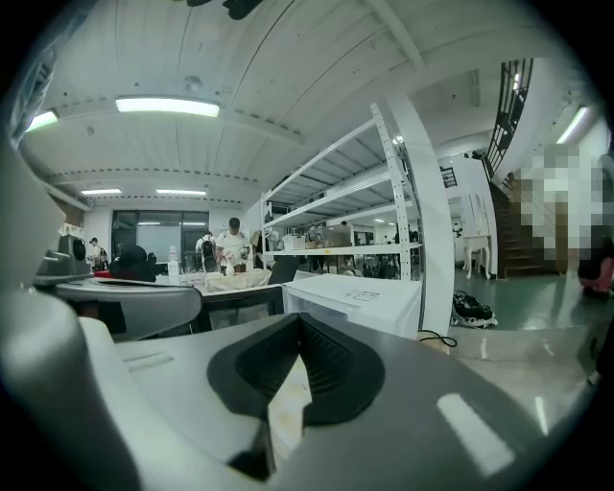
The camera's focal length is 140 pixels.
- I need the actual distance from the microwave at x=354, y=297 to the spot at x=227, y=151, not the on-screen one. (in metres)
- I get 2.93m.
- As seen in the photo, which lies farther from the camera: the microwave at x=354, y=297 or the spot at x=227, y=151?
- It's the spot at x=227, y=151.
- How far does the spot at x=173, y=231 lie from the point of view of this shot (metres)?
- Looks like 3.65m.
- Next: depth of the spot at x=249, y=189 minus depth of the spot at x=271, y=117. (in metres)
- The gap is 1.85m.
- does the camera sit more than 3m from the spot at x=303, y=134
Answer yes or no.
- No.
- Given the spot at x=432, y=247 and the spot at x=200, y=175, return the one closer to the camera.
- The spot at x=432, y=247 is the nearer one.
- Now find how far the spot at x=249, y=189 is from the spot at x=173, y=231. (in metres)
- My estimate is 2.98m.
